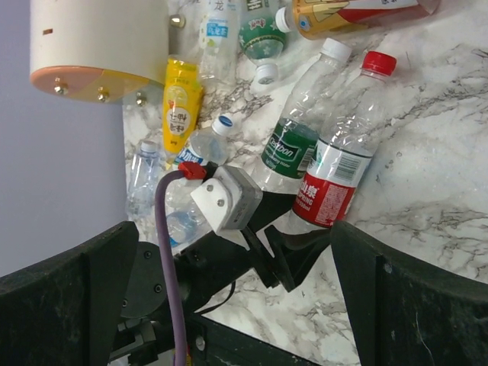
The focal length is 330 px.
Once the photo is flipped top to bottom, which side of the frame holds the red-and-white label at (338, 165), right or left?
right
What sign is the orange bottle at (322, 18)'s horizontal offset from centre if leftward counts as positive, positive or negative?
negative
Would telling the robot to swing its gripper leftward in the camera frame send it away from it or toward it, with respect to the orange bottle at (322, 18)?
away from it
